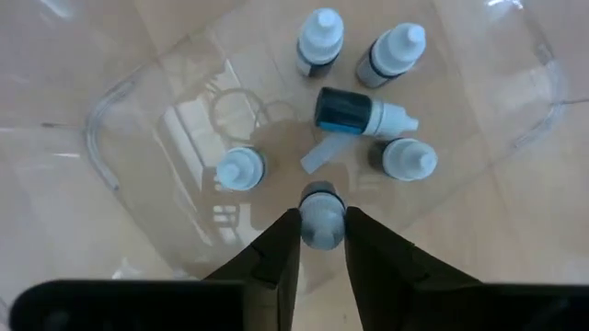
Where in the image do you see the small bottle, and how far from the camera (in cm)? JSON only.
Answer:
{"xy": [321, 221], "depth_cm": 9.5}

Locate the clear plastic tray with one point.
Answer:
(99, 158)

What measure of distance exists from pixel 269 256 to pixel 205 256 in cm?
11.3

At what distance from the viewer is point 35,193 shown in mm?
161

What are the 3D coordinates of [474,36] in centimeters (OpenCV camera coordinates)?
(10.3, -7.7, 17.1)

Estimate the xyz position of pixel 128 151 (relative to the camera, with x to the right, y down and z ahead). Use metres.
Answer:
(-0.092, -0.010, 0.163)

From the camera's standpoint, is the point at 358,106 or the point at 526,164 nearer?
the point at 358,106

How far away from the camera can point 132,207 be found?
16.4 cm

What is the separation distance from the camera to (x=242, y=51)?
0.164 m

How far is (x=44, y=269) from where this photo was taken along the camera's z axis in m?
0.162

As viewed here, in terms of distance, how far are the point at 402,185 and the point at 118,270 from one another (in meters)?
0.167

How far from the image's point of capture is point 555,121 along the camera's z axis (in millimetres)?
175

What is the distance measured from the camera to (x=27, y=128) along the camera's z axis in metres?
0.160

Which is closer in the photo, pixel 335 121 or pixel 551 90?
pixel 335 121

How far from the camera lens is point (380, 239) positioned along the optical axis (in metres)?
0.077

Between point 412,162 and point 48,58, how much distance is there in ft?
0.640

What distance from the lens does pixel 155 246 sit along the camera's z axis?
165mm

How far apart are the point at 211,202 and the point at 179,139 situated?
39mm
